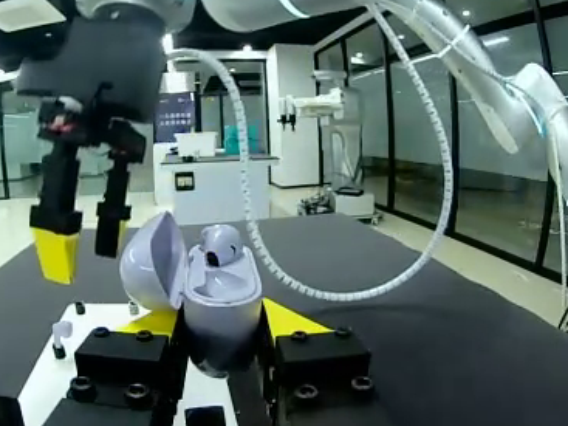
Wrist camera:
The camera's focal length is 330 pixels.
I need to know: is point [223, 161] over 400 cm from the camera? Nope.
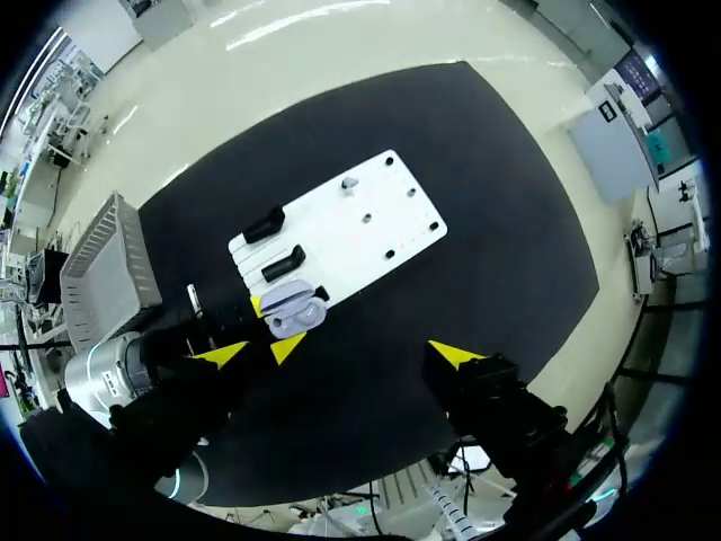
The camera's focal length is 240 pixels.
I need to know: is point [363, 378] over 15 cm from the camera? Yep.
